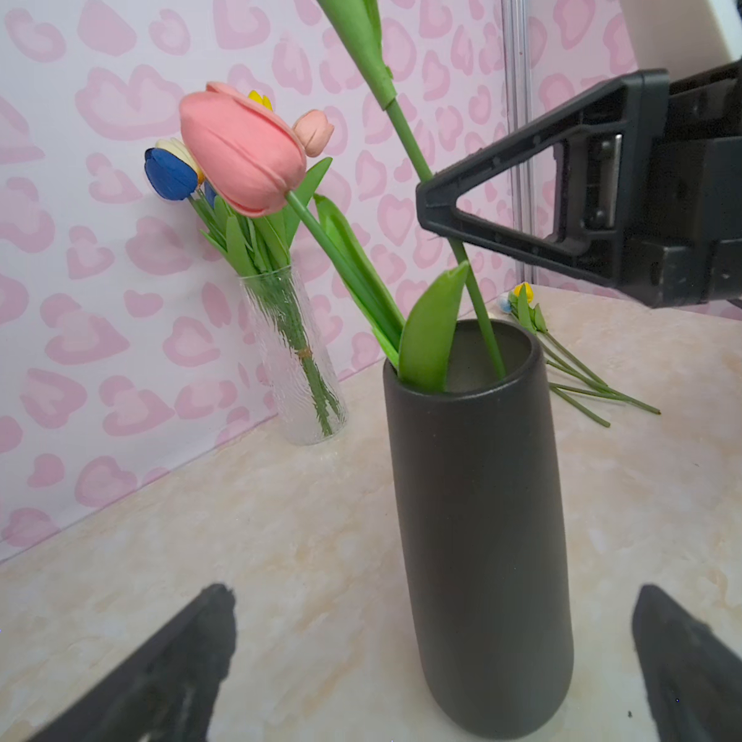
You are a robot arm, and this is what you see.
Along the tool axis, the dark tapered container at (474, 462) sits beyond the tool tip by 3 in.
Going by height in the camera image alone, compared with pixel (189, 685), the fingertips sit higher.
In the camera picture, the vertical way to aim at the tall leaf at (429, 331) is up.
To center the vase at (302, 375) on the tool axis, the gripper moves 6 in to the left and 5 in down.
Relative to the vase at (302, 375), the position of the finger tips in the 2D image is lower.
